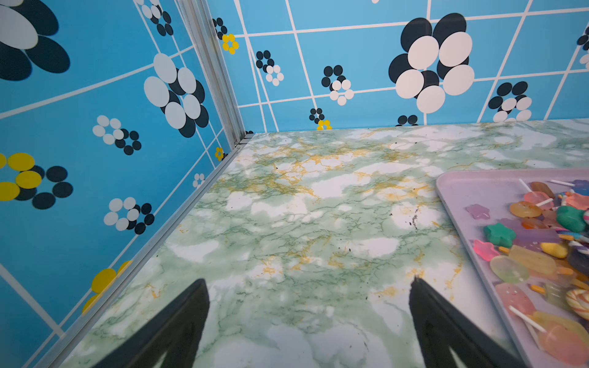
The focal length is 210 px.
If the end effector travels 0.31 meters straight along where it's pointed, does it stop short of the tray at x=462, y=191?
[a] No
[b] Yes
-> a
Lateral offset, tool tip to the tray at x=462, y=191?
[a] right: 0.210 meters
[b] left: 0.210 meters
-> a
